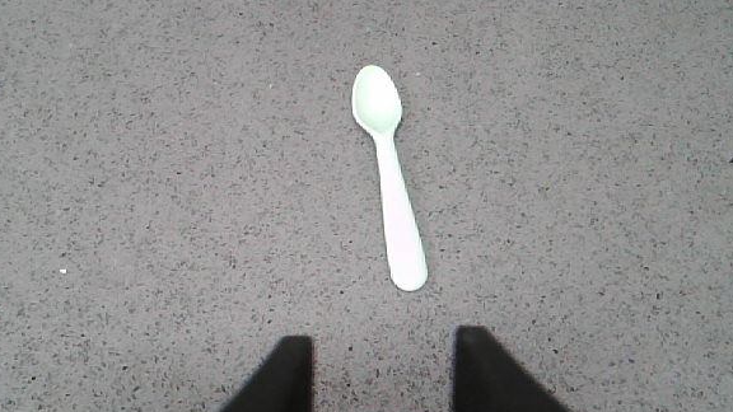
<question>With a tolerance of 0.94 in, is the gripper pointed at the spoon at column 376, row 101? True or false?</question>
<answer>true</answer>
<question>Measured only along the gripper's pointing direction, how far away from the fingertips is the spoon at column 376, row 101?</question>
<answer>Roughly 31.0 cm.</answer>
